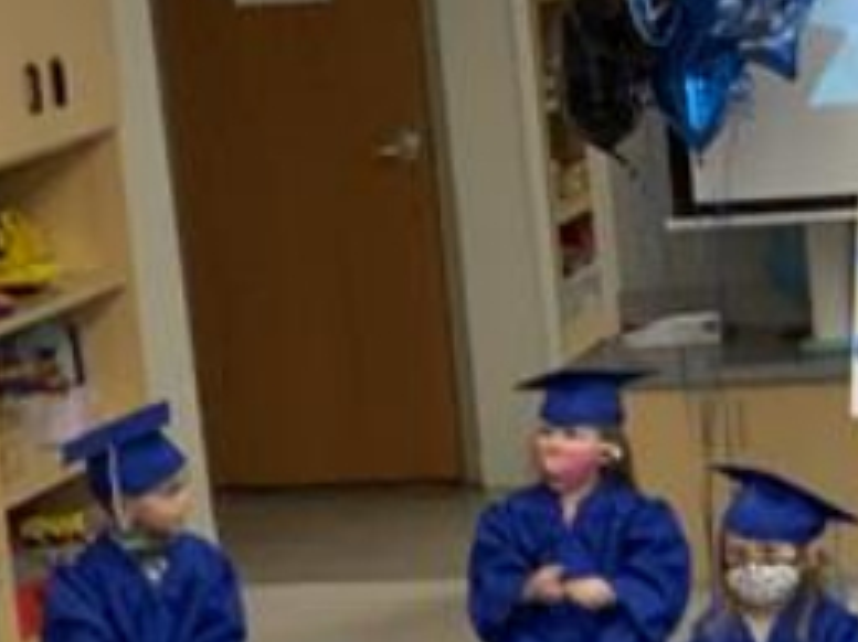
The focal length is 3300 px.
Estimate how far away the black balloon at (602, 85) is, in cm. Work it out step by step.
Opposite edges: (563, 14), (617, 156)
True span ~ 36.0 cm
Apparent span = sqrt((617 - 563)**2 + (156 - 14)**2) = 152 px
Distance = focal length * true span / apparent span = 3300 * 36.0 / 152 = 781.6 cm
